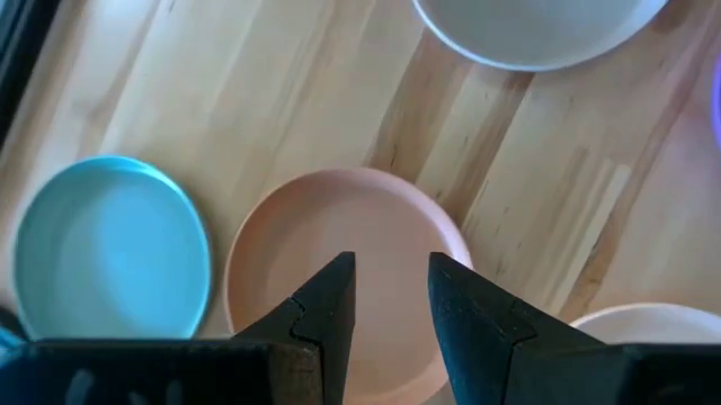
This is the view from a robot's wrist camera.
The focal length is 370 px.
Order the point at x=469, y=372 and the point at x=459, y=192 by distance to the camera: which is closest?
[1] the point at x=469, y=372
[2] the point at x=459, y=192
=> 1
The point at x=122, y=263 or the point at x=662, y=38: which one is nearer the camera?
[1] the point at x=122, y=263
[2] the point at x=662, y=38
=> 2
the depth at the point at x=433, y=65?
[1] 27.7 centimetres
[2] 91.0 centimetres
[3] 50.2 centimetres
[4] 165.0 centimetres
=> 1
Looking at this photo, what's the depth of the point at x=579, y=293?
[1] 41.4 centimetres
[2] 25.8 centimetres
[3] 10.0 centimetres
[4] 16.1 centimetres
=> 2
Find the depth of the point at x=363, y=60.
[1] 20.0 centimetres
[2] 28.5 centimetres
=> 2
How distant is the point at x=579, y=293 from the point at x=662, y=38?
[1] 18.7 centimetres
[2] 37.4 centimetres
=> 1
